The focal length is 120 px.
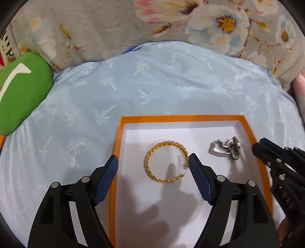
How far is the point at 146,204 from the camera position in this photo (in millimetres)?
116

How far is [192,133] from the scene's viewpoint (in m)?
0.17

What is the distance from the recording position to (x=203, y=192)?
0.235 feet

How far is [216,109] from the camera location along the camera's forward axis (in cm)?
20.6

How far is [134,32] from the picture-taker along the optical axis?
0.846 ft

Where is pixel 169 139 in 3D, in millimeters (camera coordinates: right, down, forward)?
(26, 23, 170)

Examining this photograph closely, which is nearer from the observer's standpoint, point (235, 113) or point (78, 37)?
point (235, 113)

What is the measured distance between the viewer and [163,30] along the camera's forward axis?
0.831 feet

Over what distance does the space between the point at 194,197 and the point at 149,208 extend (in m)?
0.06

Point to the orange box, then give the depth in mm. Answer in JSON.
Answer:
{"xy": [178, 117], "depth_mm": 164}

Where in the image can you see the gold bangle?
(164, 161)

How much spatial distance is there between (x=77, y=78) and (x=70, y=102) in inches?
3.57

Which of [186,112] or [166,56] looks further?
[166,56]

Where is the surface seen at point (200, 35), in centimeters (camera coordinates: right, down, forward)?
(14.4, -26.2, 25.4)

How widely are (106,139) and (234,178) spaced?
0.672ft

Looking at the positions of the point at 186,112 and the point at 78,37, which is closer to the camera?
the point at 186,112

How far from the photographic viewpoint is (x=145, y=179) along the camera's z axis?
0.445 feet

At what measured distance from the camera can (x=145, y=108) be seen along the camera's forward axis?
211 millimetres

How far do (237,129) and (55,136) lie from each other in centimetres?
34.7
